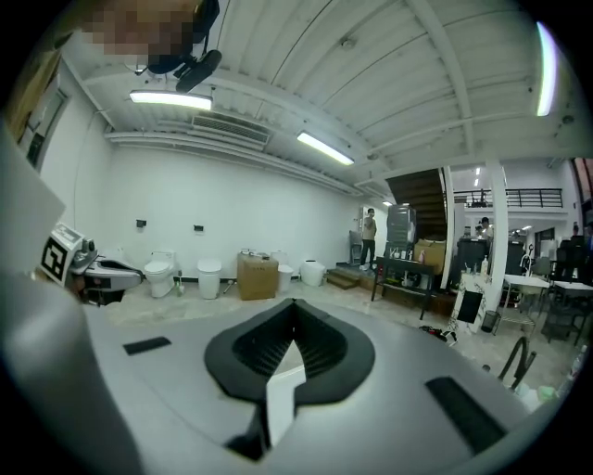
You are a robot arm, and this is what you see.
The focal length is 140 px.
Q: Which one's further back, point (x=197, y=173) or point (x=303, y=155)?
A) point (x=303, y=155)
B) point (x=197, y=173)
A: A
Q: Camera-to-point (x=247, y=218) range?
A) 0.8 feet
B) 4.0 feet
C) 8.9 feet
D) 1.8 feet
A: C
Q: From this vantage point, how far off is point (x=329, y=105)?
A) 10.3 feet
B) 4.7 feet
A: B
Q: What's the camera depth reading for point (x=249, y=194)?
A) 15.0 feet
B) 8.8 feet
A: B
